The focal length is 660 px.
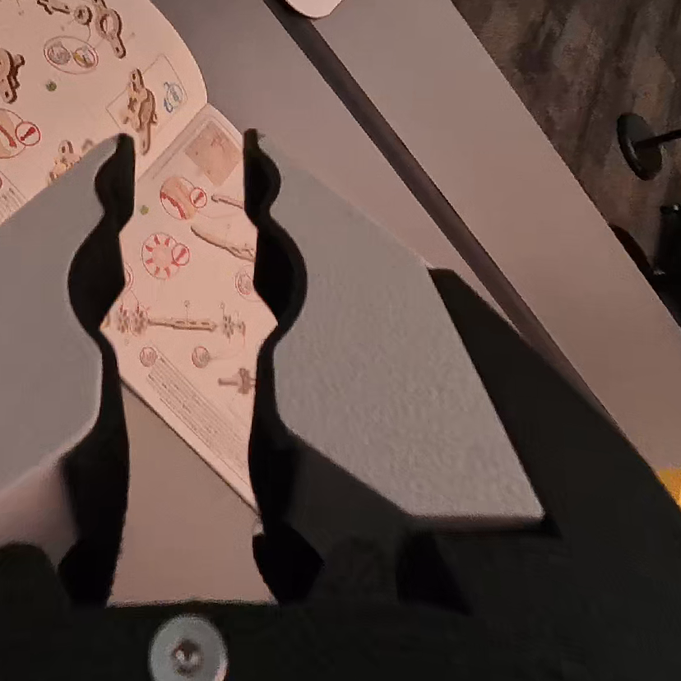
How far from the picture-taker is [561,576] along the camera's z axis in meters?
0.071

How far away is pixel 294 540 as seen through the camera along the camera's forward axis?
337mm

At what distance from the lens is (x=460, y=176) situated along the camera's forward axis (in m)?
0.488

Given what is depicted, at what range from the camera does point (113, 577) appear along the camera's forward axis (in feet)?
0.908

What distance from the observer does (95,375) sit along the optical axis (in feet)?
0.251

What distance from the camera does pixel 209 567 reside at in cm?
31.1
